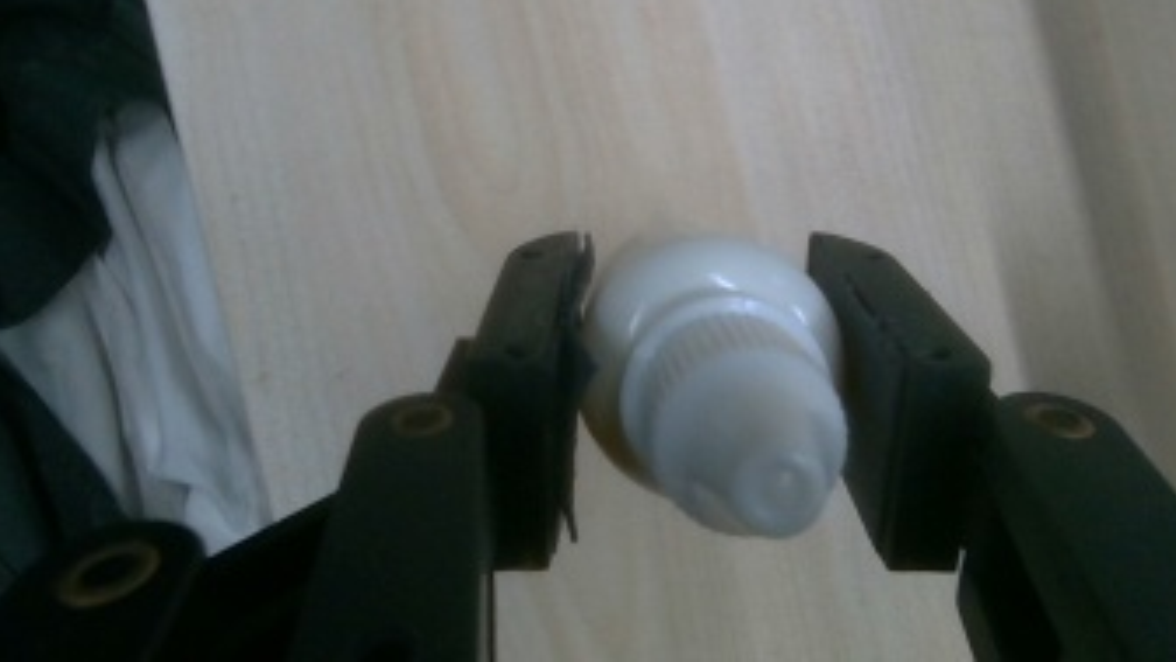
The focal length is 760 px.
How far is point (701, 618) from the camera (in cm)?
16.0
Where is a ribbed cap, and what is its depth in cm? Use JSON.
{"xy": [715, 394], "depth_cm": 7.2}
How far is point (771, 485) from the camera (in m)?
0.068
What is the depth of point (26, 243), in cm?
20.4
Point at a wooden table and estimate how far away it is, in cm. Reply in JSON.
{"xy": [582, 33], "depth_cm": 15.2}
